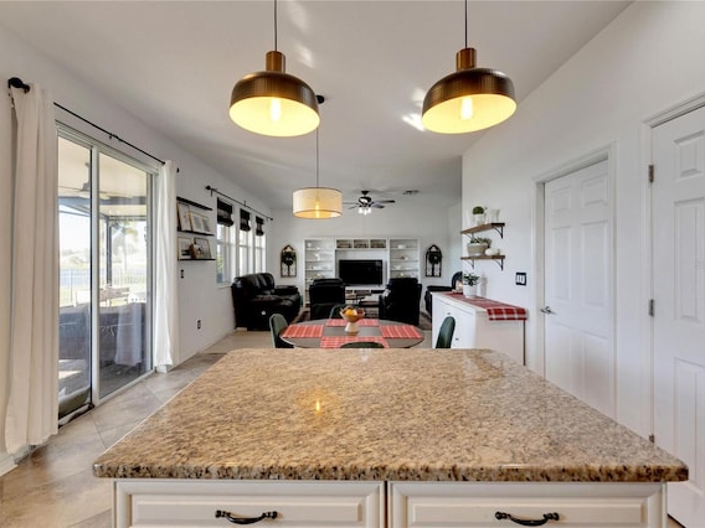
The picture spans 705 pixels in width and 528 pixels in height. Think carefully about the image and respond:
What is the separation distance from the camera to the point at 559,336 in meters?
2.70

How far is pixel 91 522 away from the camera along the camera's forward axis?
5.55ft

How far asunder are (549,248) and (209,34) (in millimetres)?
2965

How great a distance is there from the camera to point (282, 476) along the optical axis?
72 centimetres

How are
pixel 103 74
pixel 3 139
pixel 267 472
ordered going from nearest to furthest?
pixel 267 472 < pixel 3 139 < pixel 103 74

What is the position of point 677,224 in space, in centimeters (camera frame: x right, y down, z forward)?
(161, -19, 173)

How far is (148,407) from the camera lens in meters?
3.02

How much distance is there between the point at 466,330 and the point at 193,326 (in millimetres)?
3550

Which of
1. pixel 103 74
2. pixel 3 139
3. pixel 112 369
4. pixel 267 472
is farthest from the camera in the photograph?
pixel 112 369

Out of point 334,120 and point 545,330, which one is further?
point 334,120

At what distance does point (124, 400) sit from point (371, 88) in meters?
3.63

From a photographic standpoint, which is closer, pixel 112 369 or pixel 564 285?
pixel 564 285

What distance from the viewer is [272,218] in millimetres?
9062

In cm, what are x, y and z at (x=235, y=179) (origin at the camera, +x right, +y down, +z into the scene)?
(-209, -151, 594)

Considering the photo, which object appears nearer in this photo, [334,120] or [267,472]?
[267,472]

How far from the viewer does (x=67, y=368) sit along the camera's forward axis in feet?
8.84

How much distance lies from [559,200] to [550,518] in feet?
8.34

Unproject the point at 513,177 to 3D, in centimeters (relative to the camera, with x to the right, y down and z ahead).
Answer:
(155, -83, 331)

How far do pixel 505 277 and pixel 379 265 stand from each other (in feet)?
18.9

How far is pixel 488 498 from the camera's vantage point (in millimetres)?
750

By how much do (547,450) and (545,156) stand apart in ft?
8.69

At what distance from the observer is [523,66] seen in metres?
2.59

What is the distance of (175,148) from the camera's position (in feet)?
13.6
